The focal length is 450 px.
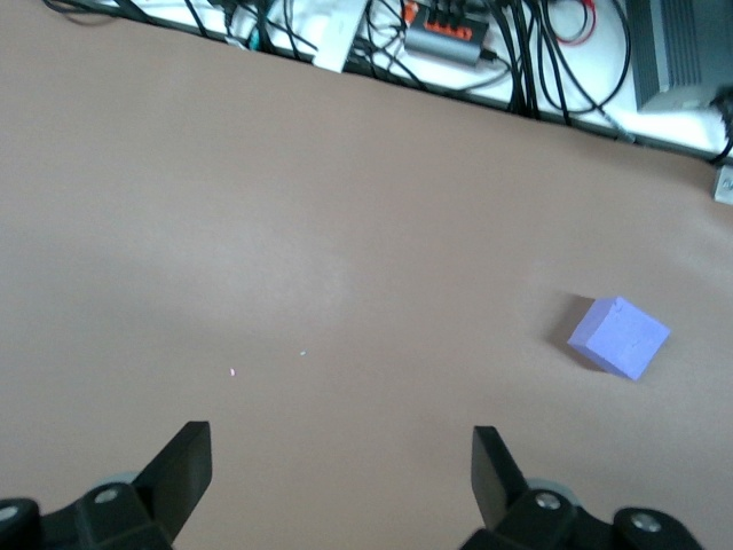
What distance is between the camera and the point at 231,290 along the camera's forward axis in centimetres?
54.8

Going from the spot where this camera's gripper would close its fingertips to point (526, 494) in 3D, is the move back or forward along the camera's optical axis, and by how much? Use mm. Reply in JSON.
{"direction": "back", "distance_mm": 55}

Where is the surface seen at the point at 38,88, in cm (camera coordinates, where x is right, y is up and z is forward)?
(-45.4, 26.2, 60.3)

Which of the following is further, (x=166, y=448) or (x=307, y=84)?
(x=307, y=84)

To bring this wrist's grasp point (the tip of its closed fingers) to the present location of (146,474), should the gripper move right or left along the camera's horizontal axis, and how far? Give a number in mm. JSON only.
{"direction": "left", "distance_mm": 49}

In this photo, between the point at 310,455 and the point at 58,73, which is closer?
the point at 310,455

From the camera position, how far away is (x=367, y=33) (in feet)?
1.873

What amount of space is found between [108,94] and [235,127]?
0.616ft

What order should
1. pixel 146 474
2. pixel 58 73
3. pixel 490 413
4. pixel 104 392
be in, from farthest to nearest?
pixel 58 73, pixel 104 392, pixel 490 413, pixel 146 474

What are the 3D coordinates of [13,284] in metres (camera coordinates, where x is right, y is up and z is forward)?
(-0.467, -0.006, 0.575)

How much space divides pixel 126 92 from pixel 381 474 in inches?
23.26

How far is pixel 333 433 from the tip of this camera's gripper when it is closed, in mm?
375

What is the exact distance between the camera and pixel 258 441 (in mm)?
525

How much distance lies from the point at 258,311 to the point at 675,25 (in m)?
0.574

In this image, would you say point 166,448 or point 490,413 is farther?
point 490,413

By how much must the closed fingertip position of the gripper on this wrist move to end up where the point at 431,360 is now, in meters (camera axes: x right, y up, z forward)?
(0.081, -0.031, 0.353)

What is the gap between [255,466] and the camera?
52.2 centimetres

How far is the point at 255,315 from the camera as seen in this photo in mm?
542

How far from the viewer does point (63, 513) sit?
0.105 m

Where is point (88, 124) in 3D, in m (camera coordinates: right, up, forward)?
(-0.378, 0.209, 0.590)

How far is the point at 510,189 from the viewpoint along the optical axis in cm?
53.1

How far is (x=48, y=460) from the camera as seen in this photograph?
54.6 centimetres

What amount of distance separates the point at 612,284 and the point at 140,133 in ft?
2.033

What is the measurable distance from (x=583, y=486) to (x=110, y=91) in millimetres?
767

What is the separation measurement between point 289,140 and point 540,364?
408mm

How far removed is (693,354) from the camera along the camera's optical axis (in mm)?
492

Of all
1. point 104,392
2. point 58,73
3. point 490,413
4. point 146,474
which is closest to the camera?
point 146,474
